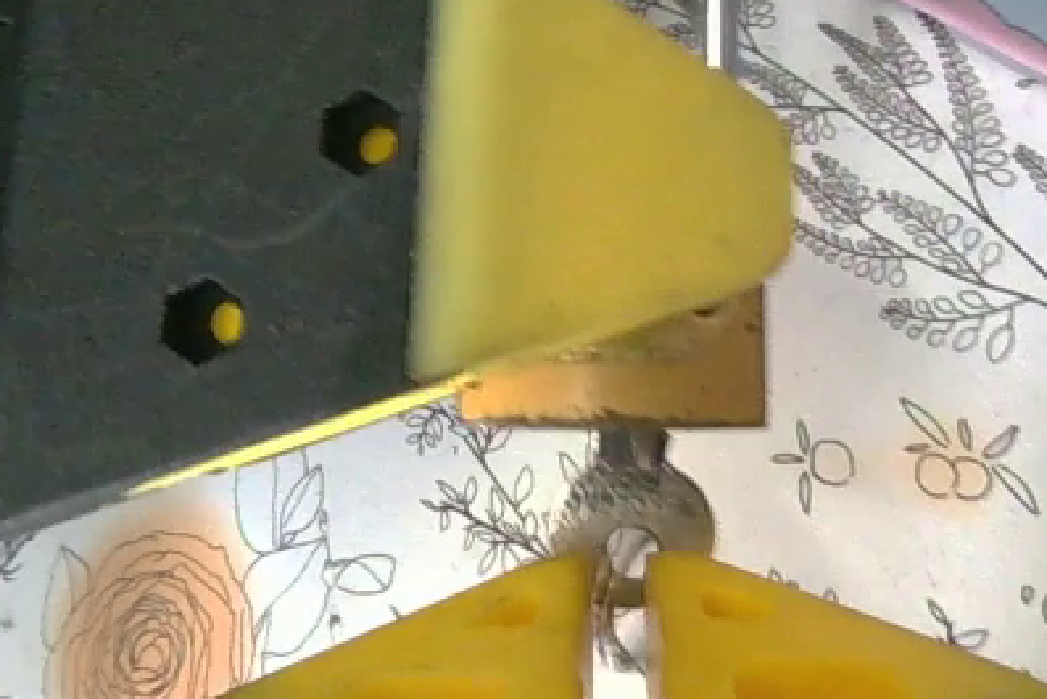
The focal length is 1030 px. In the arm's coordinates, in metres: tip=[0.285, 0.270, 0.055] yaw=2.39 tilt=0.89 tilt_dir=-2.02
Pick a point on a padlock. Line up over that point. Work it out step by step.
Padlock: at (689, 370)
Spot straight below the gripper: (734, 613)
Error right in the picture ≈ 0.008 m, after correcting for the viewing angle (in raw pixels, the point is left of the landing spot)
Error up in the picture ≈ 0.020 m
Picture right, in the arm's axes = (cos(yaw), sin(yaw)) = (cos(2.39), sin(2.39)) = (-0.731, 0.683)
Picture up, in the arm's axes = (-sin(yaw), cos(yaw)) = (-0.683, -0.731)
Move = error right * picture right + error up * picture up = 0.008 * (-0.731, 0.683) + 0.020 * (-0.683, -0.731) = (-0.020, -0.009) m
New position = tip + move = (0.285, 0.270) + (-0.020, -0.009) = (0.265, 0.261) m
Length of the move = sqrt((-0.020)^2 + (-0.009)^2) = 0.022 m
Lined up before the move (within 0.02 m)? 0.022 >= 0.02, so no
